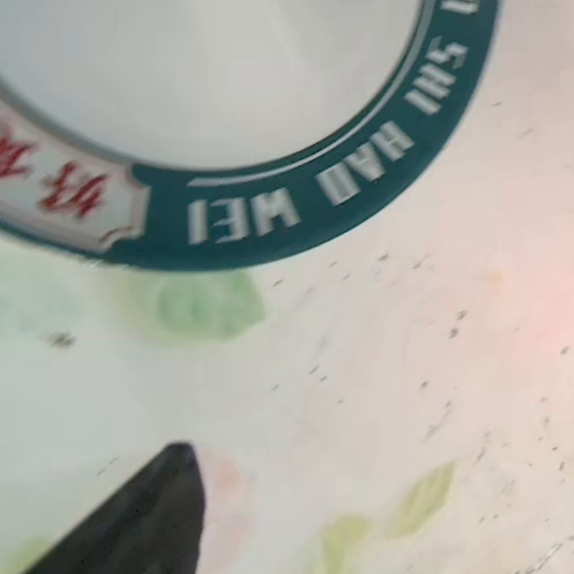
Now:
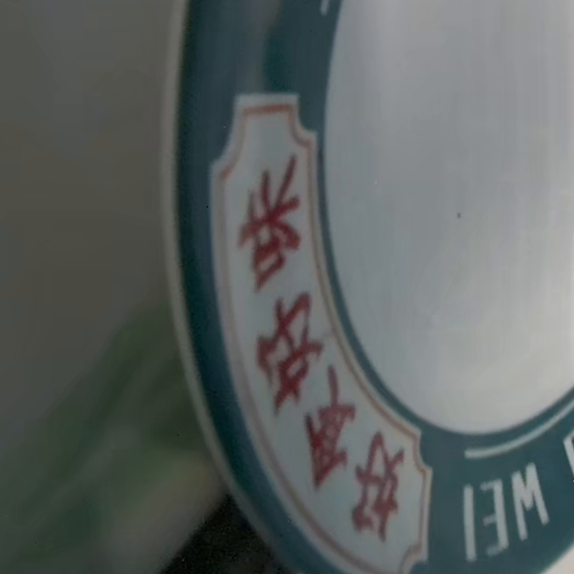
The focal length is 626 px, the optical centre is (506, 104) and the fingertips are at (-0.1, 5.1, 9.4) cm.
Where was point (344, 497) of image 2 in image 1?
[28, 193]
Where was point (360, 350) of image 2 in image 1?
[35, 110]
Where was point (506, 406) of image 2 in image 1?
[241, 151]
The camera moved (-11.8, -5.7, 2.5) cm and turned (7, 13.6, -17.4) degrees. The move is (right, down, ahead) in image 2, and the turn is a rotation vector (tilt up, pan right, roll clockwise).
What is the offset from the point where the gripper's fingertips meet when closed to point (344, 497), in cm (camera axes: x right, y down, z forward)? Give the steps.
In image 1: (28, 193)
Lens distortion: small
Without the rotation = (28, 193) rotated by (-7, -13.6, 17.4) degrees = (-294, 89)
Disparity in x = -294 − 344 = -638 px
Pixels from centre = -294 − 506 = -800 px
Depth = (focal length × move right − pixels from centre × move ahead) ÷ disparity = (626 × (-11.8) − (-800) × 2.5) ÷ (-638) = (-7386.8 − (-2000)) ÷ (-638) = -5386.8 ÷ (-638) = 8.4 cm
Right of the camera ≈ -2.2 cm
Down from the camera ≈ 4.9 cm
Offset = (right, down, depth) − fingertips = (-2.2, 4.9, 8.4) − (-0.1, 5.1, 9.4) = (-2.1, -0.2, -1.0) cm
Between the fingers? maybe
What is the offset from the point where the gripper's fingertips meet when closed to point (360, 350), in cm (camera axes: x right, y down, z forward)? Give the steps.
In image 1: (35, 110)
Lens distortion: small
Without the rotation = (35, 110) rotated by (-7, -13.6, 17.4) degrees = (-234, -6)
Disparity in x = -234 − 360 = -594 px
Pixels from centre = -234 − 506 = -740 px
Depth = (focal length × move right − pixels from centre × move ahead) ÷ disparity = (626 × (-11.8) − (-740) × 2.5) ÷ (-594) = (-7386.8 − (-1850)) ÷ (-594) = -5536.8 ÷ (-594) = 9.3 cm
Right of the camera ≈ -2.2 cm
Down from the camera ≈ 3.4 cm
Offset = (right, down, depth) − fingertips = (-2.2, 3.4, 9.3) − (-0.1, 5.1, 9.4) = (-2.1, -1.7, -0.1) cm
Between the fingers? maybe
